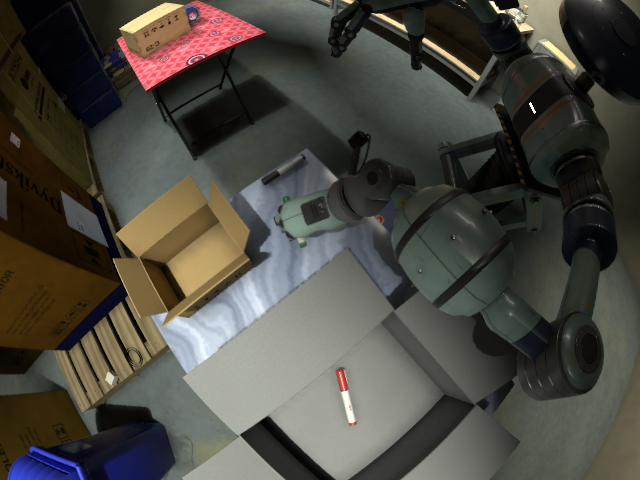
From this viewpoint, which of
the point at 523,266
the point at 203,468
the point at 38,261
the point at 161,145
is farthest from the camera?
the point at 161,145

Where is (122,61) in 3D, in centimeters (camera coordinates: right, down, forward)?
(-194.6, -175.9, 170.3)

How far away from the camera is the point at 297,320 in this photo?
0.416m

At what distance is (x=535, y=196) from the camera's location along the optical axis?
51.9 cm

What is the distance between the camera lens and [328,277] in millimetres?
438

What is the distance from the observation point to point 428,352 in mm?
436

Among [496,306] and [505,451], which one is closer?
[496,306]

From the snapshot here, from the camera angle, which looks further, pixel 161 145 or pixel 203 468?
pixel 161 145

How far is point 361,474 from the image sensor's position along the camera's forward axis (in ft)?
1.415

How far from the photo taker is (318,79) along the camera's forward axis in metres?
1.881

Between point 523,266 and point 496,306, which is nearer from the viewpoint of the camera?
point 496,306

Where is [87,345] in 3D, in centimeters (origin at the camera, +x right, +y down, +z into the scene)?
(-126.5, 57.4, 98.4)

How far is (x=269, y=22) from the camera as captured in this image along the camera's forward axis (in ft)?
7.337

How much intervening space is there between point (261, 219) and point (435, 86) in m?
2.237

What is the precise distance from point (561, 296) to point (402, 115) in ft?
6.097

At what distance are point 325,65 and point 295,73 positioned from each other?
0.287 meters

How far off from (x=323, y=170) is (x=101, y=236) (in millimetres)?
1183

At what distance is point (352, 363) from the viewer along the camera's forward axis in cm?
53.8

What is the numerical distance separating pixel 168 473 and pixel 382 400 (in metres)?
1.428

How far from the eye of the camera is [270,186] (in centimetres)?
67.3

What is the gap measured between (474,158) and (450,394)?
179.7 centimetres

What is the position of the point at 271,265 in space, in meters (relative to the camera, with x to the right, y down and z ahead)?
(-0.111, 0.059, 0.605)

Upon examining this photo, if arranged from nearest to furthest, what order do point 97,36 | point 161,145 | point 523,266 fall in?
point 523,266, point 161,145, point 97,36
